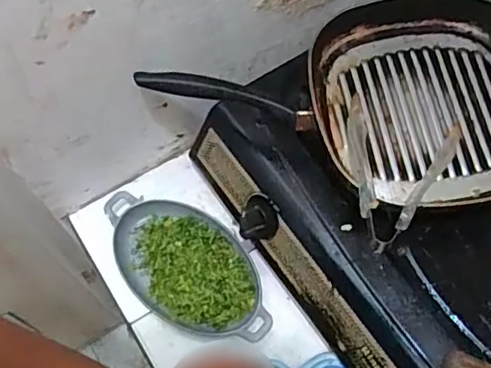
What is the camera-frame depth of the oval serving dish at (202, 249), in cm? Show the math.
Edge pixels: (114, 194), (260, 340)
Real size across the line of sight: about 25.8 cm
Size in pixels = sqrt((260 - 114)^2 + (340 - 194)^2) = 206 px
Focal length: about 560 px
Distance from the camera = focal length * real size / size in pixels = 560 * 25.8 / 206 = 70.1 cm
